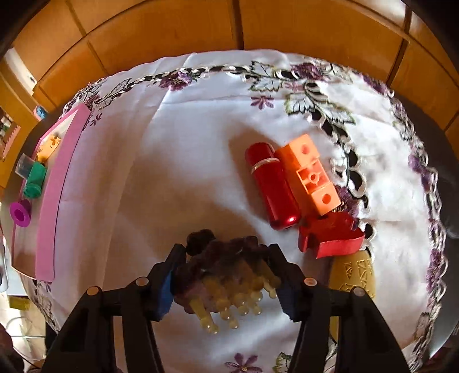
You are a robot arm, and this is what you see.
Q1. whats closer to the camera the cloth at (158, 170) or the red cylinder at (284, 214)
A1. the red cylinder

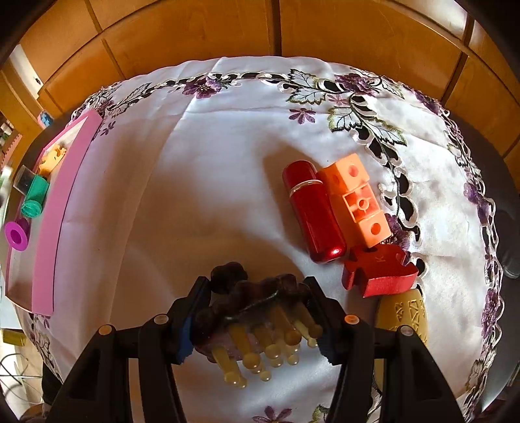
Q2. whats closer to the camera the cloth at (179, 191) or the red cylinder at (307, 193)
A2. the red cylinder

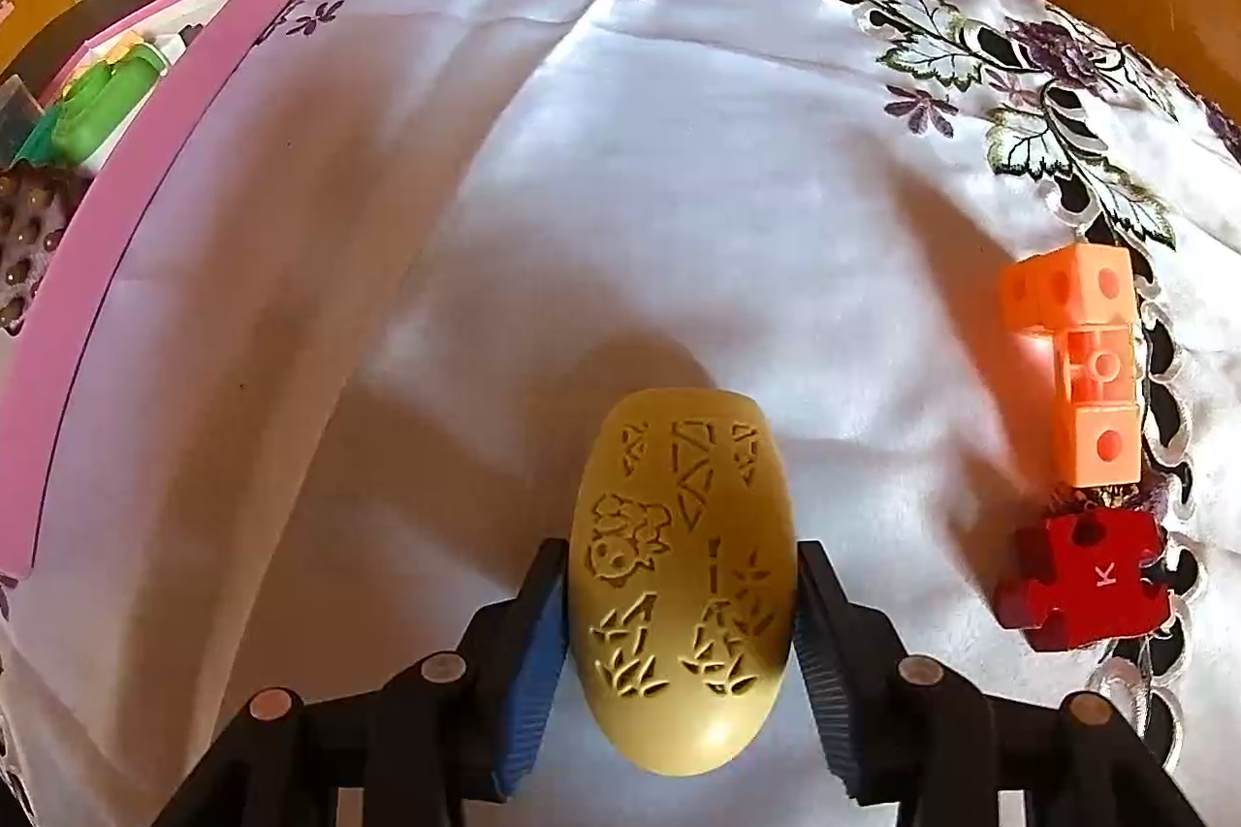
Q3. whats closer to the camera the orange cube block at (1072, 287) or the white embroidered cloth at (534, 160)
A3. the orange cube block

